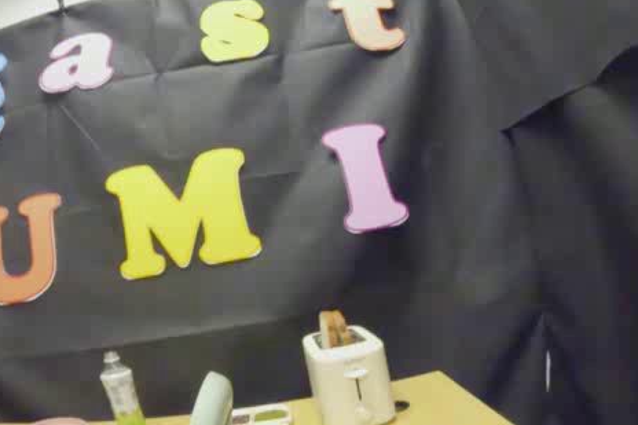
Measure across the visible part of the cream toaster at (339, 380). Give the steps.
True span ≈ 12.9 cm
Edges: (311, 386), (388, 372)
Span in pixels = √((388 − 311)² + (386 − 372)²) = 78 px
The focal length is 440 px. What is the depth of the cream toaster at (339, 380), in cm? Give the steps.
Distance from the camera = focal length × true span / span in pixels = 440 × 12.9 / 78 = 72.8 cm
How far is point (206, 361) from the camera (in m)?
1.009
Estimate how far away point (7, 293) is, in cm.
95.1
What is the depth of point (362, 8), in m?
1.094
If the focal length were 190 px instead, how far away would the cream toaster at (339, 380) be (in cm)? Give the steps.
Distance from the camera = focal length × true span / span in pixels = 190 × 12.9 / 78 = 31.4 cm
